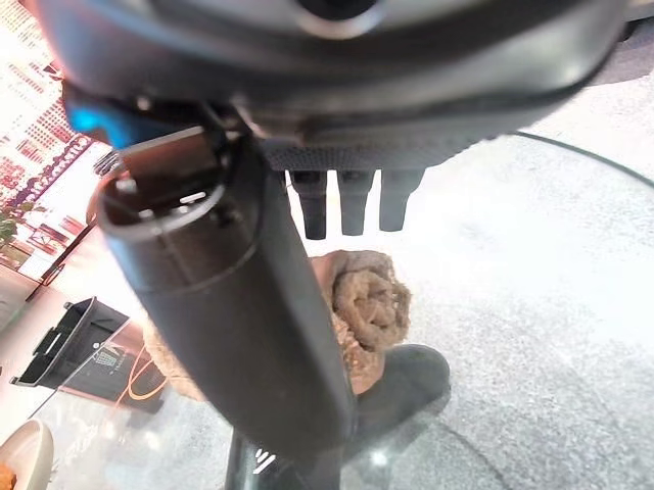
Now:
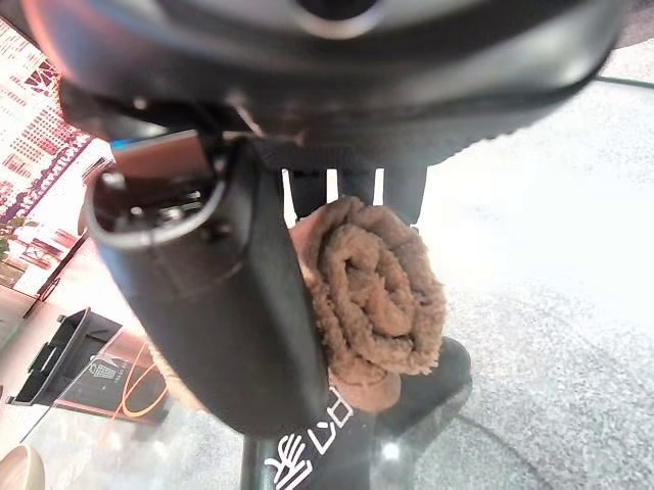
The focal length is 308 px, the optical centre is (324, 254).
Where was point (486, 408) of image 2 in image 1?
[462, 416]
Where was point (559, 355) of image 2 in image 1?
[531, 371]
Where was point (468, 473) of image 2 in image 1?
[440, 475]
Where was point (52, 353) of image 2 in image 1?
[57, 338]
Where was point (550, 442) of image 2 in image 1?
[517, 451]
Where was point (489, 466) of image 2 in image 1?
[460, 470]
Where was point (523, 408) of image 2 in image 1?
[495, 418]
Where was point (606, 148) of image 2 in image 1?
[594, 177]
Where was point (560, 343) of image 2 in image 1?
[533, 360]
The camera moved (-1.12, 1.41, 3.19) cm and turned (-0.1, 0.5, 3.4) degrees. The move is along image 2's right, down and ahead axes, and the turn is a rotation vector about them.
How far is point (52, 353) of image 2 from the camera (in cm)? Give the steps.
Same point in image 1: (57, 338)
Lens distortion: small
With the camera's turn undone = (57, 338) rotated by (0.1, -0.5, -3.4) degrees = (58, 354)
Shift in x = 58 - 52 = 6 px, too small to triangulate
Depth ≈ 76.9 cm
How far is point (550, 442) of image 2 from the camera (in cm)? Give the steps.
Same point in image 1: (517, 451)
Lens distortion: small
With the camera's turn undone = (517, 451) rotated by (0.1, -0.5, -3.4) degrees = (524, 438)
Shift in x = 524 - 550 = -26 px
Pixels from centre = 524 - 324 = 200 px
Depth = (focal length · move right - pixels from centre · move ahead) / shift = (308 · (-1.12) - 200 · 3.19) / (-26) = (-344.96 - 638) / (-26) = -982.96 / (-26) = 37.8 cm
